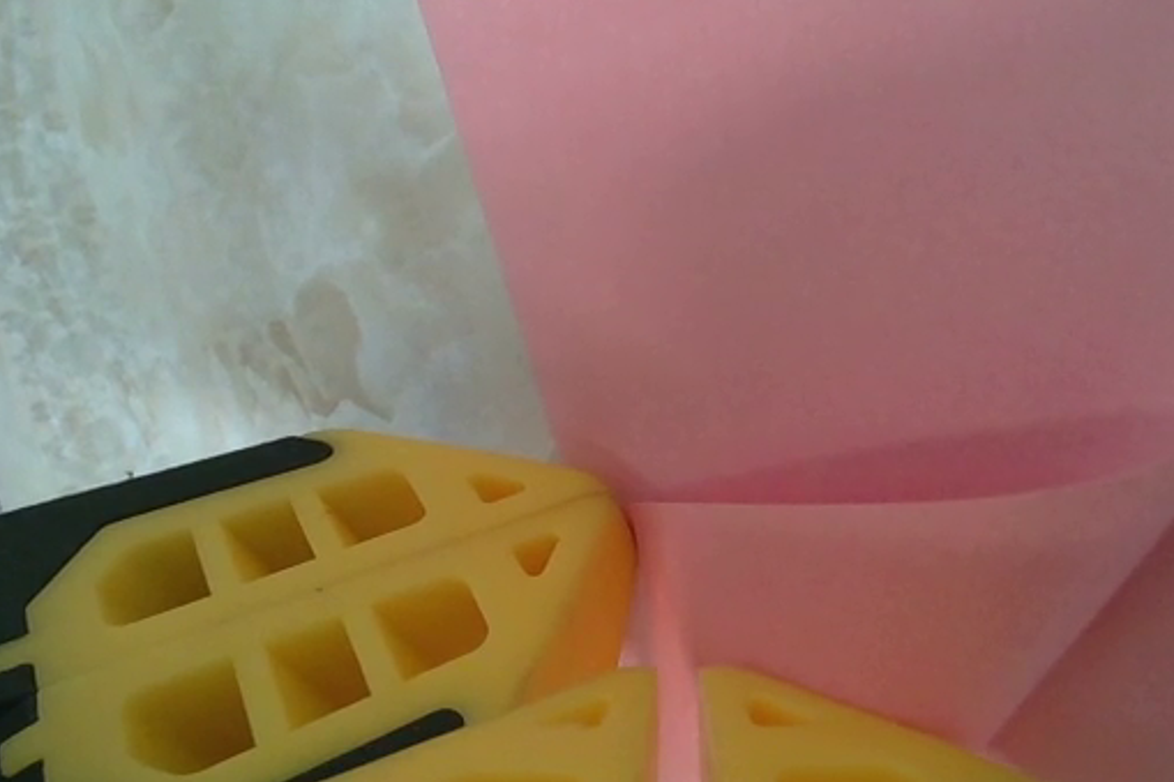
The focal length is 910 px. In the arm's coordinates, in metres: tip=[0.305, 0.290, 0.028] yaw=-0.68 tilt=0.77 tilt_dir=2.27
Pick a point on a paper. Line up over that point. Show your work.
Paper: pixel (907, 174)
Spot straight below the gripper: (777, 642)
Error right in the picture ≈ 0.012 m
Error up in the picture ≈ 0.053 m
Picture right, in the arm's axes = (cos(yaw), sin(yaw)) = (cos(-0.68), sin(-0.68)) = (0.778, -0.629)
Picture up, in the arm's axes = (-sin(yaw), cos(yaw)) = (0.629, 0.778)
Move = error right × picture right + error up × picture up = 0.012 × (0.778, -0.629) + 0.053 × (0.629, 0.778) = (0.043, 0.034) m
New position = tip + move = (0.305, 0.290) + (0.043, 0.034) = (0.348, 0.324) m
Distance to move = √(0.043² + 0.034²) = 0.055 m
Lined up before moving (within 0.02 m)? 0.055 ≥ 0.02, so no
